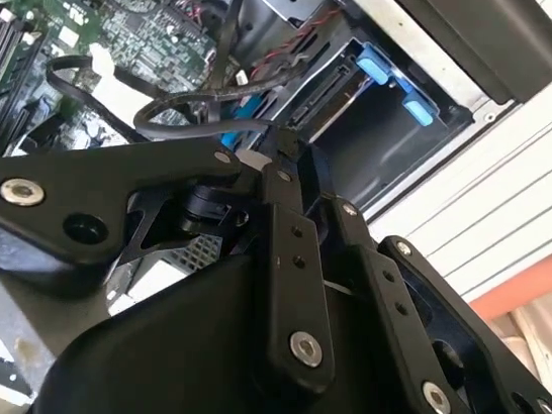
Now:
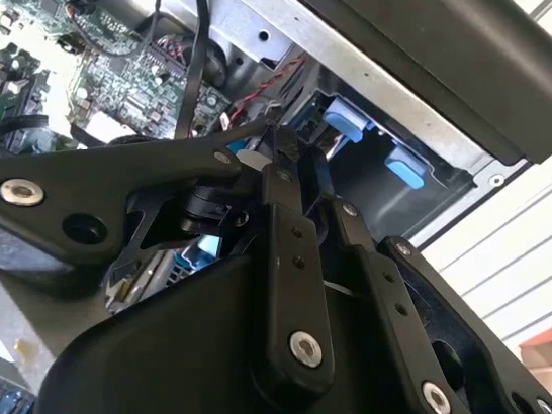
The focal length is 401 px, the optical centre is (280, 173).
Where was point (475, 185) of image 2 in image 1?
[473, 121]
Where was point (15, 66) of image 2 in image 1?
[29, 17]
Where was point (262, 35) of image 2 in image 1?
out of view
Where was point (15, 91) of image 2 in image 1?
[29, 42]
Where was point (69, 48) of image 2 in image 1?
[88, 3]
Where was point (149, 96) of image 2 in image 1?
[161, 55]
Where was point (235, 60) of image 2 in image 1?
[244, 26]
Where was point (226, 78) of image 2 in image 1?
[237, 42]
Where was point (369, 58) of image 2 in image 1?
[404, 11]
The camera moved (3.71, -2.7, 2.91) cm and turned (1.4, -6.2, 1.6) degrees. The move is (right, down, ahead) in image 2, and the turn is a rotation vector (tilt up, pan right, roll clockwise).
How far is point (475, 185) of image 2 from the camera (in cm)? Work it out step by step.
In image 1: (473, 121)
Lens distortion: small
Without the rotation = (473, 121) rotated by (-1.4, 6.2, -1.6) degrees = (527, 122)
Shift in y = 122 − 185 = -63 px
Pixels from centre = 122 − 173 = -51 px
Depth = (focal length × move down − pixels from centre × move ahead) / shift = (401 × (-2.7) − (-51) × 2.91) / (-63) = (-1082.7 − (-148.41)) / (-63) = -934.29 / (-63) = 14.8 cm
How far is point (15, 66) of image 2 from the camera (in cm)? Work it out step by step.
In image 1: (29, 17)
Lens distortion: small
Without the rotation = (29, 17) rotated by (-1.4, 6.2, -1.6) degrees = (84, 43)
Shift in x = 84 − 15 = 69 px
Pixels from centre = 84 − 280 = -196 px
Depth = (focal length × move right − pixels from centre × move ahead) / shift = (401 × 3.71 − (-196) × 2.91) / 69 = (1487.71 − (-570.36)) / 69 = 2058.07 / 69 = 29.8 cm
